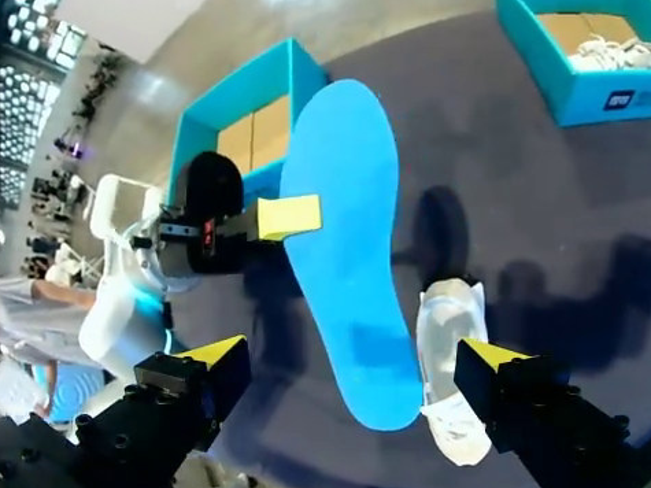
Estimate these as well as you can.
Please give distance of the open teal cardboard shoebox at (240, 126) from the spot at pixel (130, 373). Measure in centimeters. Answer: About 63.3 centimeters
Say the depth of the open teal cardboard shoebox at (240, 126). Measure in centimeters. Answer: About 69.8 centimeters
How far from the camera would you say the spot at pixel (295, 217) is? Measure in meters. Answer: About 0.183 meters
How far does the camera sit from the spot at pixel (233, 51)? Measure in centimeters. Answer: About 234.4 centimeters
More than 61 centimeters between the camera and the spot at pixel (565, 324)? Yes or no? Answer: No
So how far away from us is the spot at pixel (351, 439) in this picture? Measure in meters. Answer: About 0.438 meters
